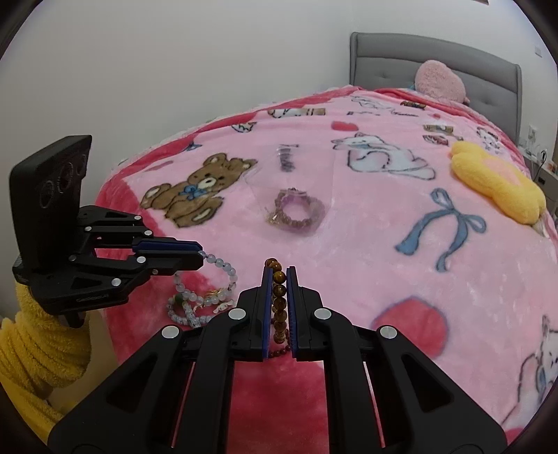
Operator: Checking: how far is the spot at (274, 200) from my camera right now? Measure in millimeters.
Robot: Somewhere near 320 millimeters.
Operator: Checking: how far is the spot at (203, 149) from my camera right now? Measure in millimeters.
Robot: Somewhere near 571 millimeters.
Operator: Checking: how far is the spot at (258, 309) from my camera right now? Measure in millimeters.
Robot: Somewhere near 86 millimeters.
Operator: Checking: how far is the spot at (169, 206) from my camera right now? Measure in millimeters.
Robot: Somewhere near 353 millimeters.
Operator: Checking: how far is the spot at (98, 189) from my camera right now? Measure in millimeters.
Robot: Somewhere near 693 millimeters.
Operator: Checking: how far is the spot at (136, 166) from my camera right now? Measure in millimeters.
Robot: Somewhere near 592 millimeters.
